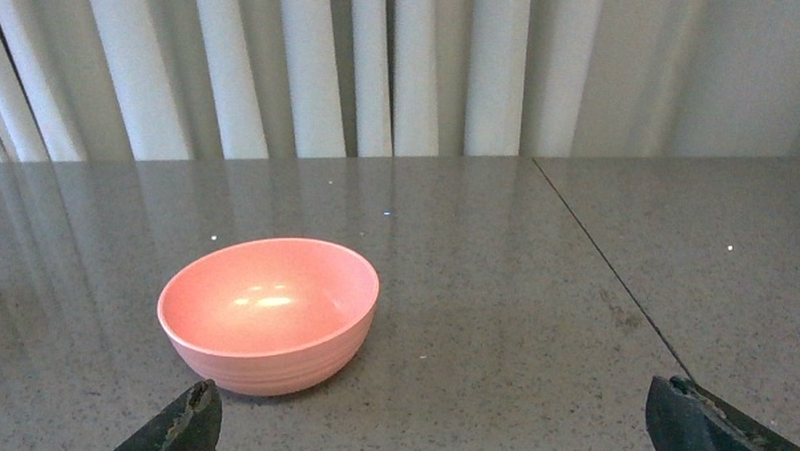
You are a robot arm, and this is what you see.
Ignoring sideways offset, the bowl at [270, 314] is ahead of the fingertips along the approach axis by 249 mm.
To be in line with the bowl, the fingertips should slide 87 mm to the left.
